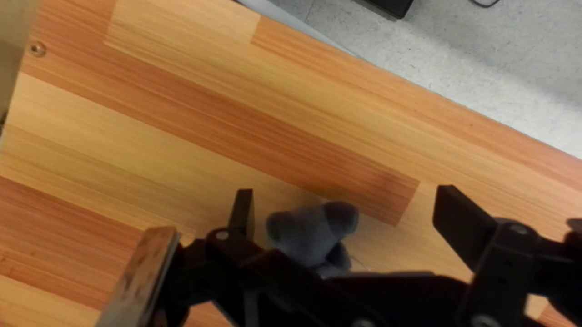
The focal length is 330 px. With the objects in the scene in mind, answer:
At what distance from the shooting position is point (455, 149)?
7.75 inches

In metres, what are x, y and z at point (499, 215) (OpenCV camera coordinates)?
(0.128, 0.031, 0.205)

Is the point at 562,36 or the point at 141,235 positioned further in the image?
the point at 562,36

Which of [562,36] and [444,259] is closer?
[444,259]

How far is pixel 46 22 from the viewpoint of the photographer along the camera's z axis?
17.9 cm

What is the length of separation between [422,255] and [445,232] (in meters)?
0.065

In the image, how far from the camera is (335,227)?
0.177 m

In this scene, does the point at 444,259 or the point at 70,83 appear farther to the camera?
the point at 444,259

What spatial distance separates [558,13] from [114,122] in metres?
1.002

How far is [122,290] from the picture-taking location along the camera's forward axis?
3.44 inches

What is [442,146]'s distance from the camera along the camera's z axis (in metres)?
0.196

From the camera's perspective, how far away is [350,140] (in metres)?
0.195

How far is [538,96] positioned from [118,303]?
101.2 centimetres

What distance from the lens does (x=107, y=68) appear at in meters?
0.185

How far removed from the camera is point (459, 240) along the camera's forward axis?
0.139 metres

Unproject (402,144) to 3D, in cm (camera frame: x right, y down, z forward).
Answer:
(6.5, -1.2, 19.6)

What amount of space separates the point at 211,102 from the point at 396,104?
106 mm

